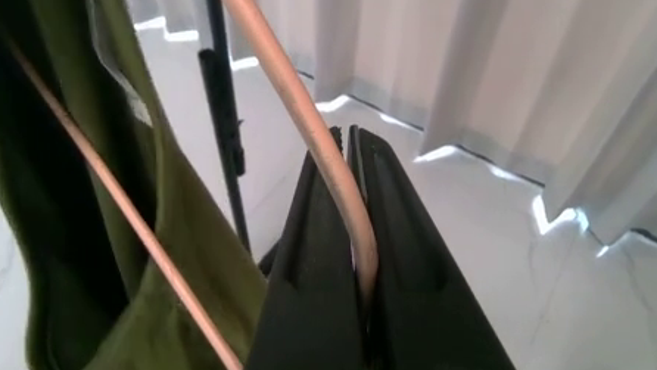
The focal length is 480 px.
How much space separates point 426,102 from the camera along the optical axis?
151.8cm

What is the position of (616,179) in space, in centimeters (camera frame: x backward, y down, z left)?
(-124.9, -1.7, -73.6)

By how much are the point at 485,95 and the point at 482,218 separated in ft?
1.18

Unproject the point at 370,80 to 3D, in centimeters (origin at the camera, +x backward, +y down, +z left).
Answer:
(-160.1, -35.4, -13.9)

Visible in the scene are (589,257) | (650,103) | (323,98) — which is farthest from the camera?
(323,98)

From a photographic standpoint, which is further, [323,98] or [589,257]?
[323,98]

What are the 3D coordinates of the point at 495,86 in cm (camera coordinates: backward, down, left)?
(-133.6, -27.6, -46.4)

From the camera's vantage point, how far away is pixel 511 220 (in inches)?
56.16

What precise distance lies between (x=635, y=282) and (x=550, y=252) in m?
0.22

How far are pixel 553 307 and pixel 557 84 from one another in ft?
1.87

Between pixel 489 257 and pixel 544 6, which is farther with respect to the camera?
pixel 489 257

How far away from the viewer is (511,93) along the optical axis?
132.2cm

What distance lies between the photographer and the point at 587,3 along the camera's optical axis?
104.9 centimetres

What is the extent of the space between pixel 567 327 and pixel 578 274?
16.0 cm

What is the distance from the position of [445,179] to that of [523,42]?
0.48 m

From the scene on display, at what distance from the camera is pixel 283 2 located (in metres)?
1.57

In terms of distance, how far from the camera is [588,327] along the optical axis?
4.044 feet

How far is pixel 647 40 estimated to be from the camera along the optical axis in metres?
1.03

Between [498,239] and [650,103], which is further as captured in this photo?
[498,239]

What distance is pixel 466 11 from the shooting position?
3.863ft

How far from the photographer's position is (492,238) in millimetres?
1387

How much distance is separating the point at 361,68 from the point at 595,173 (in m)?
0.76

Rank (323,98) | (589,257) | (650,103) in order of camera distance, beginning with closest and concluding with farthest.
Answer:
1. (650,103)
2. (589,257)
3. (323,98)
